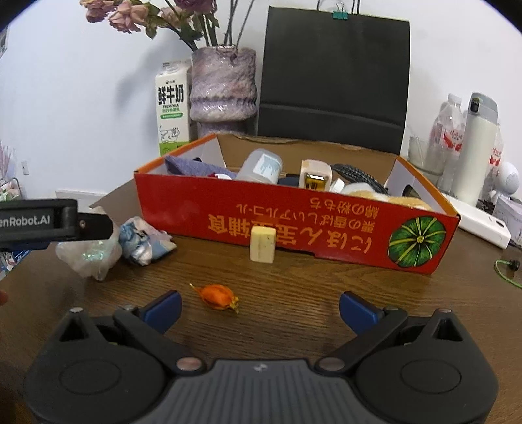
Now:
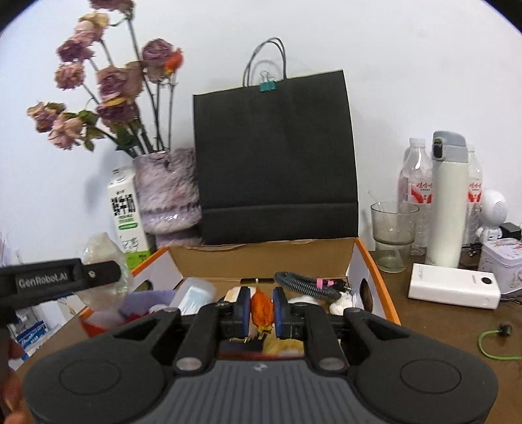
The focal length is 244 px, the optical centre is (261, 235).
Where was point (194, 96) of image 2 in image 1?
[270, 7]
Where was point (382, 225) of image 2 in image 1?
[416, 156]
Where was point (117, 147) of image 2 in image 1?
[180, 38]
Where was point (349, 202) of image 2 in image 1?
[397, 124]
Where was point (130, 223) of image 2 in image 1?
[174, 113]
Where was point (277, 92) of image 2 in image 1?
[348, 22]
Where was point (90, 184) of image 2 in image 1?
[126, 81]
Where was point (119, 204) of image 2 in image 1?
[166, 93]
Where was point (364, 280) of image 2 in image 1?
[408, 185]
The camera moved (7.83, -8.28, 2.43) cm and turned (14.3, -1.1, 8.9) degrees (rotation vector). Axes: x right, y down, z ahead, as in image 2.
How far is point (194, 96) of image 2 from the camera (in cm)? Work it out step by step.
In image 1: (270, 7)
Lens distortion: too large to triangulate
Estimated depth ≈ 35.0 cm
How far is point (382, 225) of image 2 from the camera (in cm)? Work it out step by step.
In image 1: (416, 156)
Lens distortion: too large to triangulate
Estimated depth ≈ 35.7 cm
